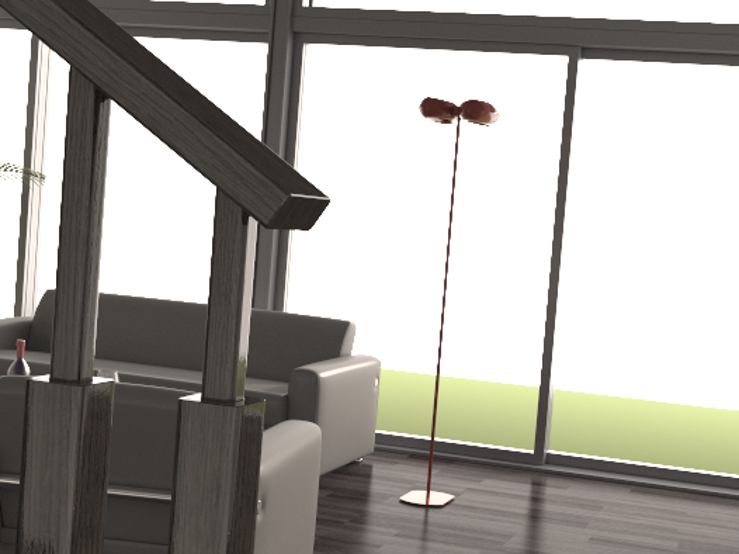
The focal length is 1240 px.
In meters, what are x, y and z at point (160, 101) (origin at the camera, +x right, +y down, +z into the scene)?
(-0.13, -0.11, 0.81)

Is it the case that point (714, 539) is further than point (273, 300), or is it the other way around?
point (273, 300)

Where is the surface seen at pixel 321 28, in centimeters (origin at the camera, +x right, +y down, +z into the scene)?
(-26, -135, 684)

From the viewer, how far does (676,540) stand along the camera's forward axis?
5.13 m

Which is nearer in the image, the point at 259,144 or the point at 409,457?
the point at 259,144

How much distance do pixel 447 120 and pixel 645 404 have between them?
14.3ft

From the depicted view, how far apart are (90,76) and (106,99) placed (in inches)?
1.6

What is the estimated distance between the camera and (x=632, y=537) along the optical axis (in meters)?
5.14

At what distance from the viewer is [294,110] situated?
696 centimetres

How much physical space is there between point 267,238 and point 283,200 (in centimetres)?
620

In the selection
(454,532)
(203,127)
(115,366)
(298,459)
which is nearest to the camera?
(203,127)

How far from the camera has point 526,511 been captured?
5.51 m

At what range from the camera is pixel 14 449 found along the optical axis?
371 centimetres

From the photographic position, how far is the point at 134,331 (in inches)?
265

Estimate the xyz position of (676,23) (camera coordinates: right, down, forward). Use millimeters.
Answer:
(1542, -1277, 6160)

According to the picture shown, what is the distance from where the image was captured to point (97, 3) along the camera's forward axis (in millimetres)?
7332

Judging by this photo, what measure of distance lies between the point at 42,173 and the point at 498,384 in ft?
13.0

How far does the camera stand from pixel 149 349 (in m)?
6.66

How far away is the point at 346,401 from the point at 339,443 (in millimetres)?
203

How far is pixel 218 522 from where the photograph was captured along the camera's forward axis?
2.68 feet

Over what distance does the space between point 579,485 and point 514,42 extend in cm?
232

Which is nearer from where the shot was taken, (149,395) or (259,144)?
(259,144)

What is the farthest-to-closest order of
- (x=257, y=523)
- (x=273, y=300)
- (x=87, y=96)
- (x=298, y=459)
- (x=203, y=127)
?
(x=273, y=300), (x=298, y=459), (x=257, y=523), (x=87, y=96), (x=203, y=127)
